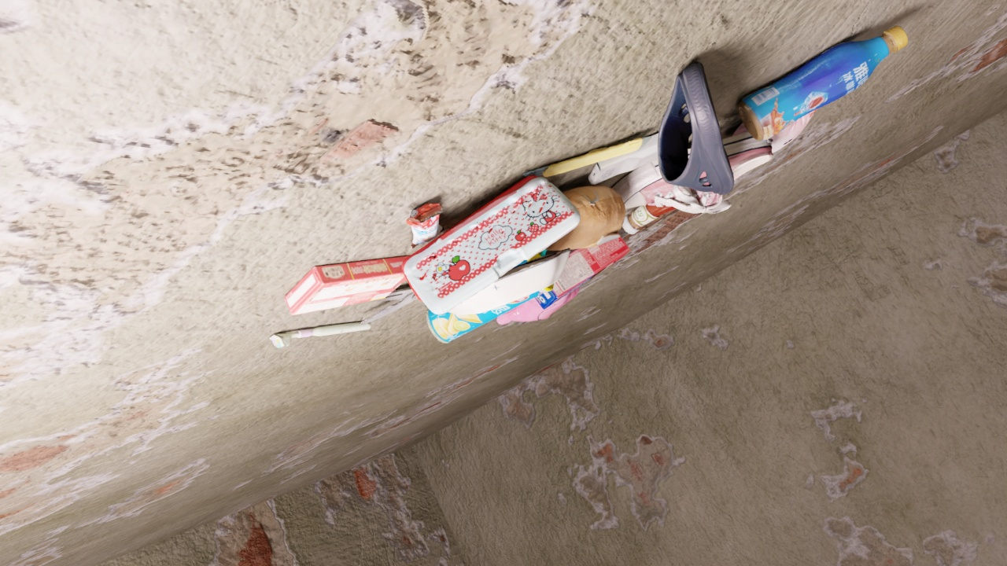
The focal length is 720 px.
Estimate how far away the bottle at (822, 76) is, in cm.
95.6
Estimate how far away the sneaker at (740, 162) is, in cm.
105.1
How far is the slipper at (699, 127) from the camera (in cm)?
87.1
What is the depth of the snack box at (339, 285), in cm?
88.5
